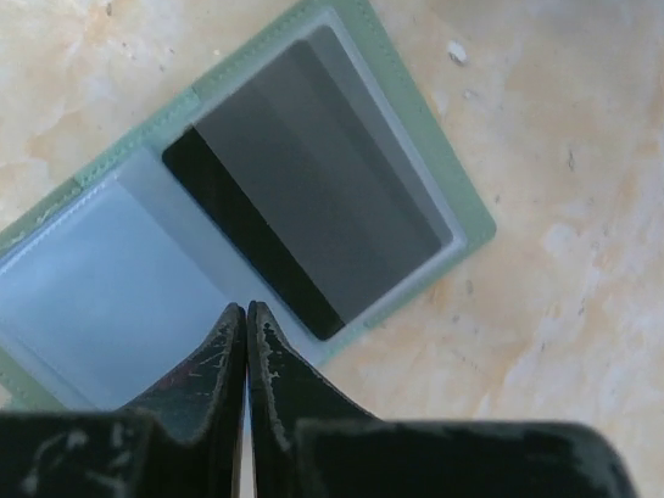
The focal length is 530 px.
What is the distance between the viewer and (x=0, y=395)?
0.505 ft

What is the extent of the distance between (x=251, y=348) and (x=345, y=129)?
0.09 metres

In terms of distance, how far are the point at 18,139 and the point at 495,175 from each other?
15.9cm

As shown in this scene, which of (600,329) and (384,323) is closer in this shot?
(384,323)

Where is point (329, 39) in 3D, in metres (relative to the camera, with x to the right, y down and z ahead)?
(-0.001, -0.064, 0.161)

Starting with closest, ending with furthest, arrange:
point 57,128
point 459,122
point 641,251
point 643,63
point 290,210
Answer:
point 57,128, point 290,210, point 459,122, point 643,63, point 641,251

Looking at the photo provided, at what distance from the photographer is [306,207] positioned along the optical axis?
0.558 feet

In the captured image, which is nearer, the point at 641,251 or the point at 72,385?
the point at 72,385

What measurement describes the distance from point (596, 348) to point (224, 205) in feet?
0.58

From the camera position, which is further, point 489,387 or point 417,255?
point 489,387

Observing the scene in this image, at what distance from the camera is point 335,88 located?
165mm

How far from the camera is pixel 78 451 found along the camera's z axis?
0.101 ft

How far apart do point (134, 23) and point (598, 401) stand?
0.806 ft

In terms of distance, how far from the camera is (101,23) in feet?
0.45

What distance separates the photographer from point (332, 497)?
0.103 feet

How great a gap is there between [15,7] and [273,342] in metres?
0.11

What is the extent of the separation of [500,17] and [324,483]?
187 millimetres

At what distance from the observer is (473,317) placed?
0.702 feet

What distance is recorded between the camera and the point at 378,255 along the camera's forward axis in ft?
0.61

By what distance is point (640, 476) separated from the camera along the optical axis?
0.28 m

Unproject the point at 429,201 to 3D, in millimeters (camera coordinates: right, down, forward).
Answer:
(33, -17, 189)

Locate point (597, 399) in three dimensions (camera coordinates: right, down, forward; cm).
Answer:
(11.8, 6.8, 25.3)

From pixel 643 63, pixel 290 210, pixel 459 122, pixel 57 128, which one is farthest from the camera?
pixel 643 63
